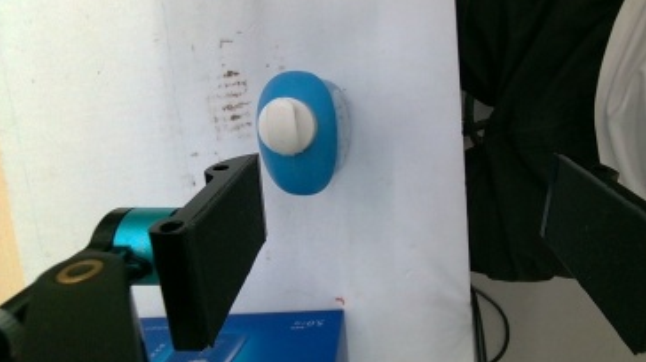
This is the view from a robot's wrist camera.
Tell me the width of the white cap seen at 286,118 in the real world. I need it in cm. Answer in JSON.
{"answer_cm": 3}
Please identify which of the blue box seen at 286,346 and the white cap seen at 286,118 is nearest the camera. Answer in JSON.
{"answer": "white cap"}
